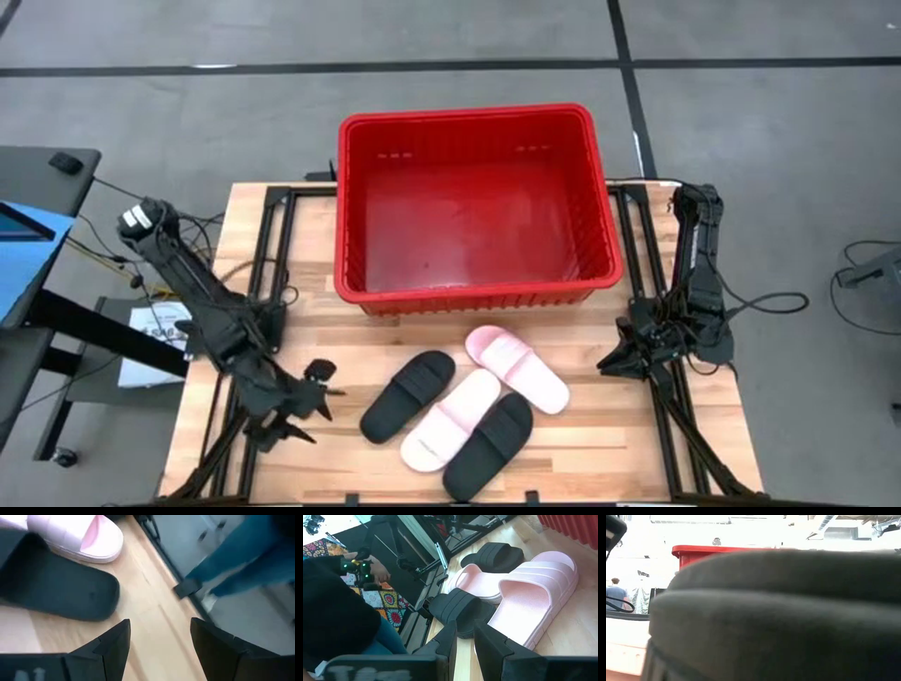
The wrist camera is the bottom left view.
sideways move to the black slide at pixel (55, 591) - 13.8 centimeters left
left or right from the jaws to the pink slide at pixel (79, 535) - Left
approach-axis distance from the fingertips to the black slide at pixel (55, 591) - 9.8 centimeters
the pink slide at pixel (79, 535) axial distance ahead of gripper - 13.1 centimeters
